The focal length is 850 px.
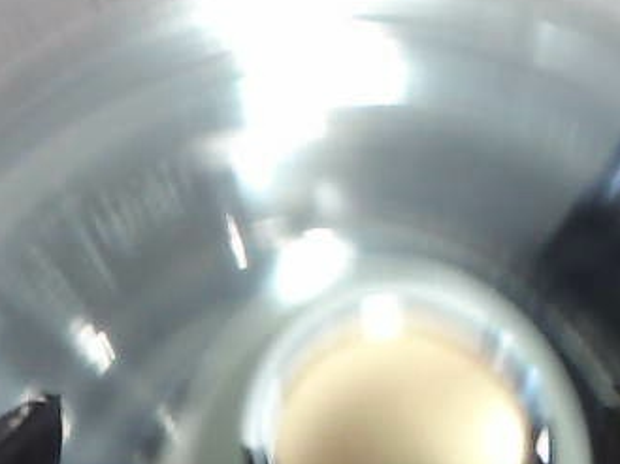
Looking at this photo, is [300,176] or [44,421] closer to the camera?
[44,421]

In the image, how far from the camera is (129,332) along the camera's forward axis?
22.9 cm

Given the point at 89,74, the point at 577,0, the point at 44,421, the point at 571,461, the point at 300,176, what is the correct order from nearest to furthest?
the point at 44,421 < the point at 571,461 < the point at 89,74 < the point at 300,176 < the point at 577,0

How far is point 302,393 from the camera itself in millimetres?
133

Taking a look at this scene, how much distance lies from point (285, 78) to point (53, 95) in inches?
2.25

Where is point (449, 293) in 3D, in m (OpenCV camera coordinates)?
(0.024, 0.011, 0.147)

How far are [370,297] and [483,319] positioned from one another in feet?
0.06

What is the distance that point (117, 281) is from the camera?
0.23 meters

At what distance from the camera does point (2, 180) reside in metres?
0.21

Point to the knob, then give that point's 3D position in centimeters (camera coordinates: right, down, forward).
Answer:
(402, 455), at (1.4, 3.4, 13.0)

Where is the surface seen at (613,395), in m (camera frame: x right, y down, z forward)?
(0.084, 0.045, 0.235)

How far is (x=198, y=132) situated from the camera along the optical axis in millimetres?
221

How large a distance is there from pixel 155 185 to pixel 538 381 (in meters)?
0.12

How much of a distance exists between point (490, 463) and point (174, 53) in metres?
0.13

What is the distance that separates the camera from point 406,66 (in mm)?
224

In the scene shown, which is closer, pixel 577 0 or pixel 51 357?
pixel 51 357

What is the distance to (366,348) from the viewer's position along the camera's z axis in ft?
0.44

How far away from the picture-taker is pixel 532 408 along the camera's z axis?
137 millimetres
